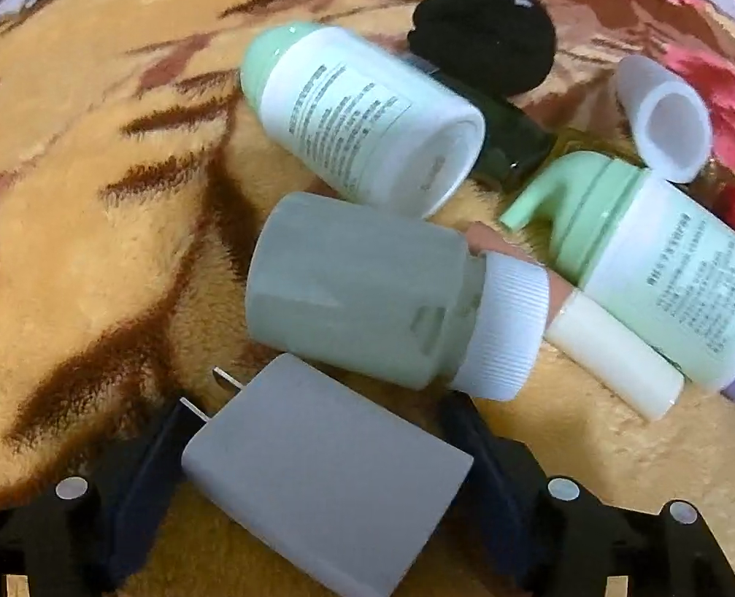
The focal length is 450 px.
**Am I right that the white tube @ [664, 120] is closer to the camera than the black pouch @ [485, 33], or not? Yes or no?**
Yes.

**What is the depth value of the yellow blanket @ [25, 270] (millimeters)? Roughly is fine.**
120

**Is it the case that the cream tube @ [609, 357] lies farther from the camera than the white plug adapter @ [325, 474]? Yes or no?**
Yes.

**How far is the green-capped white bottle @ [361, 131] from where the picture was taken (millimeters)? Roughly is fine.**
114

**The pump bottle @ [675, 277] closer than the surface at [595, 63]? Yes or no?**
Yes.

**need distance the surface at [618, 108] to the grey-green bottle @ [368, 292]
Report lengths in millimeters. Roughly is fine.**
187

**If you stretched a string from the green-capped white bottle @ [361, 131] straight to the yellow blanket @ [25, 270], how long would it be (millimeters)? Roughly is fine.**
120

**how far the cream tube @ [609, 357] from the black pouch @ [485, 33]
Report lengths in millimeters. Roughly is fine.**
121

